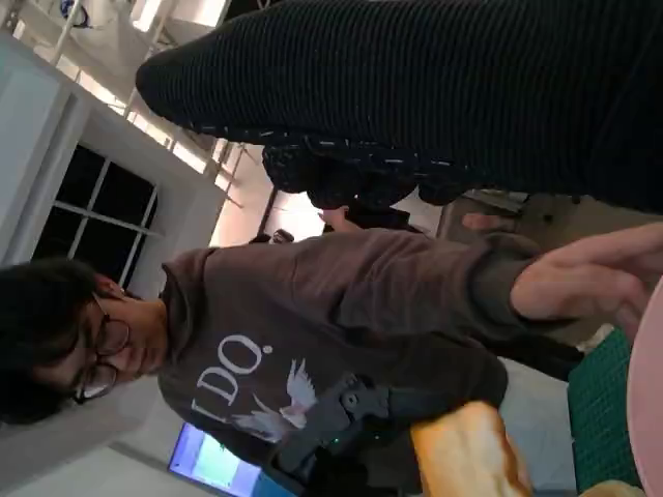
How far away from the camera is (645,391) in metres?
0.26

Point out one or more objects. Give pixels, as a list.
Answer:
- green mat (600, 415)

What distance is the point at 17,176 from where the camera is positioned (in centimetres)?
170.8

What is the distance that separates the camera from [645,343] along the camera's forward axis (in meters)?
0.26

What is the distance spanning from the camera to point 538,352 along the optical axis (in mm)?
1619

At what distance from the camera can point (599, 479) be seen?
0.43 m

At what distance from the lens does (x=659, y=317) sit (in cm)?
25.9
